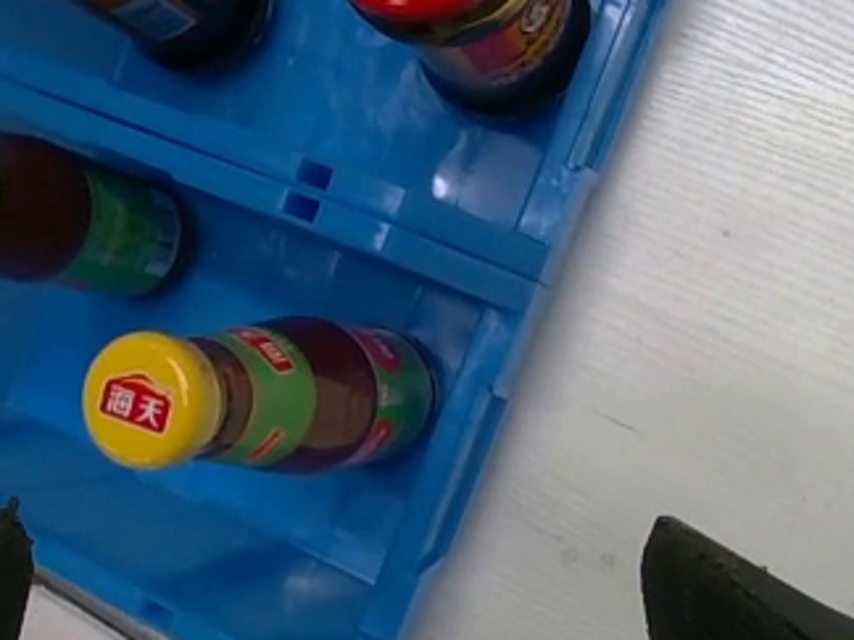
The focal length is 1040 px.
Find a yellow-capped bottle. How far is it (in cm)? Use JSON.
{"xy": [299, 393], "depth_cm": 29.5}
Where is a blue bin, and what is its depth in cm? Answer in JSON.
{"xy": [357, 201], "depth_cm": 31.7}
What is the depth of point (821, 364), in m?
0.376
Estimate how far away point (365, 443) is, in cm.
34.9
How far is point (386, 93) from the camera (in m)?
0.426
